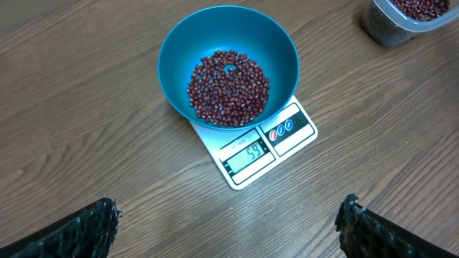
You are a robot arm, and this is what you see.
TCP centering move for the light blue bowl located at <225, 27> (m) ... 0.007 to the left; 0.058 up
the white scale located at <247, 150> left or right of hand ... right
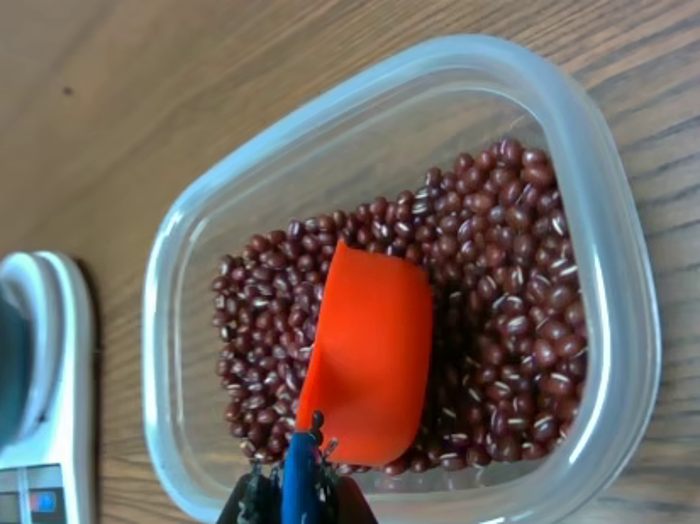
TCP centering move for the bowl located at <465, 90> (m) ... 0.036 to the right; 0.063 up
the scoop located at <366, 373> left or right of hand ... right
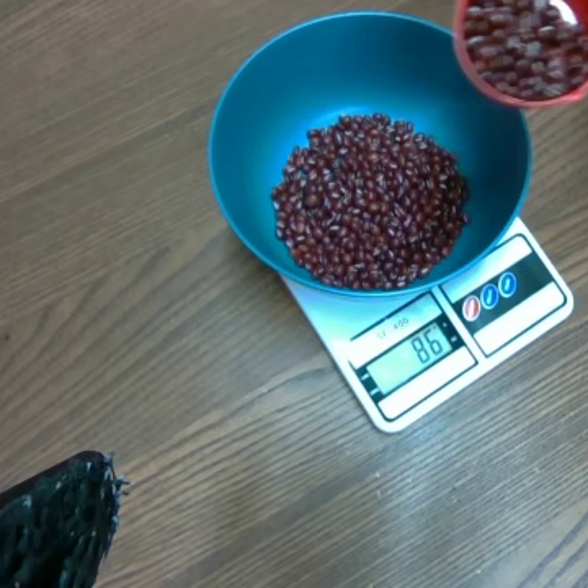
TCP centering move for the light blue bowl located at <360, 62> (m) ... 0.009 to the left; 0.058 up
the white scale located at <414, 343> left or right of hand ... right
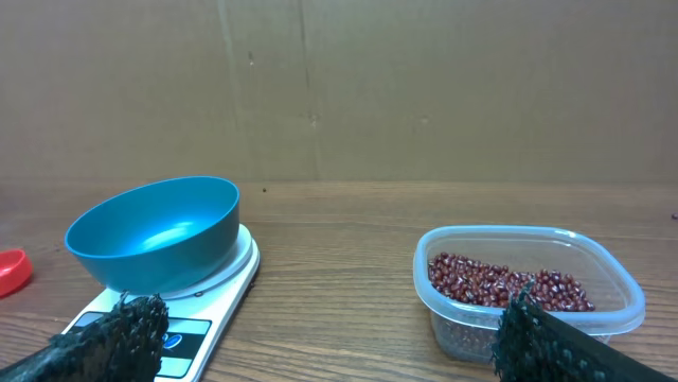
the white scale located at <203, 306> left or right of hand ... left
